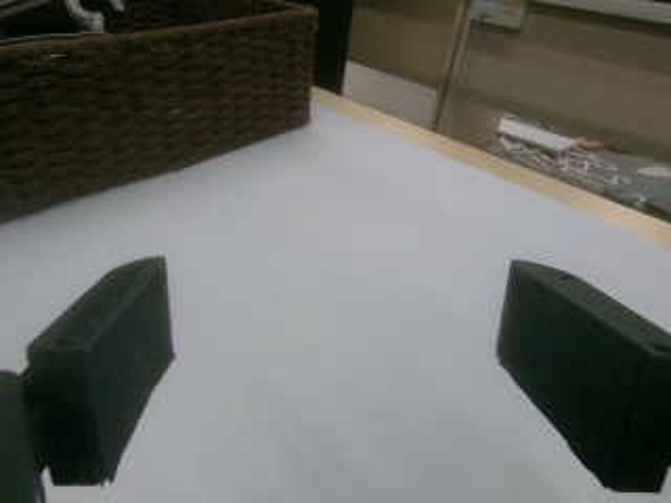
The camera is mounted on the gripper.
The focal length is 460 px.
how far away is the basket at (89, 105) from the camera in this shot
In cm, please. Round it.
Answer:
Looks like 33 cm.
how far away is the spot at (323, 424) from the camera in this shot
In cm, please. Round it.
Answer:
Looks like 23 cm.
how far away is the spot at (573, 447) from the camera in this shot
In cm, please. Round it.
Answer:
Looks like 8 cm.
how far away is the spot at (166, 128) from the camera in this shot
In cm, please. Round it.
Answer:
Looks like 39 cm.
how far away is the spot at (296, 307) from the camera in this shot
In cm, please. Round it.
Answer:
Looks like 29 cm.
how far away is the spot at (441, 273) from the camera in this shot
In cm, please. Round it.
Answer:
Looks like 34 cm.
